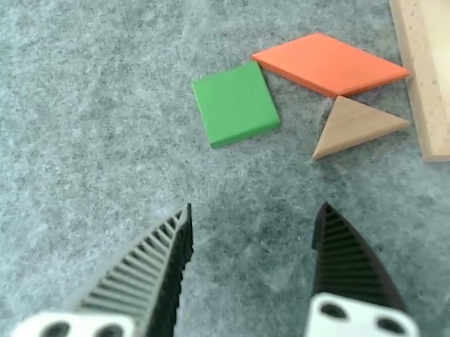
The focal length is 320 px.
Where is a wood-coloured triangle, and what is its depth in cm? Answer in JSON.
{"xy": [358, 126], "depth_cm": 13.7}
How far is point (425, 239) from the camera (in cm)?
12.9
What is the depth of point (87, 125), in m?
0.15
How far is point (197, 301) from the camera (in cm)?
13.2
